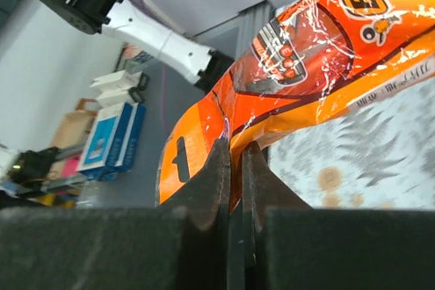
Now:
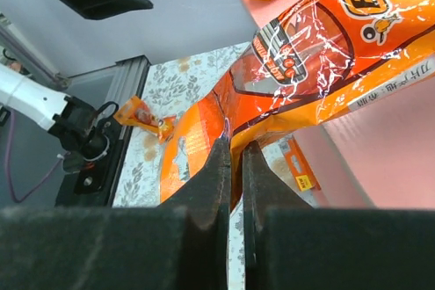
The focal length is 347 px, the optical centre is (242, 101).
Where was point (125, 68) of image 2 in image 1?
[249, 17]
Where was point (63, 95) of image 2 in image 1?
[207, 49]
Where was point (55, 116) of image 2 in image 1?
[200, 72]
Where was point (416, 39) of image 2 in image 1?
moved
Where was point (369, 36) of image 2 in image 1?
moved
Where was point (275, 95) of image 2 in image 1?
moved
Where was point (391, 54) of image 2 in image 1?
moved
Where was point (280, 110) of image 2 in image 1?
moved
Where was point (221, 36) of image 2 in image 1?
out of view
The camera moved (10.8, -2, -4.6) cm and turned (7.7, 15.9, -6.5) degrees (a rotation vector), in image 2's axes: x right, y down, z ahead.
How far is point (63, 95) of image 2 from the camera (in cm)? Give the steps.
In image 1: (207, 49)
Lens distortion: small
Corrected for the turn = (207, 49) rotated by (-7.7, -15.9, 6.5) degrees = (109, 85)
Disparity in x = 109 − 63 = 46 px
Pixels from centre = 109 − 242 = -133 px
Depth = (focal length × move right − pixels from centre × move ahead) ÷ disparity = (347 × 10.8 − (-133) × (-4.6)) ÷ 46 = (3747.6 − 611.8) ÷ 46 = 3135.8 ÷ 46 = 68.2 cm
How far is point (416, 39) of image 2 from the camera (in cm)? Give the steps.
In image 1: it moved, so can't triangulate
Depth by eye ≈ 11.5 cm
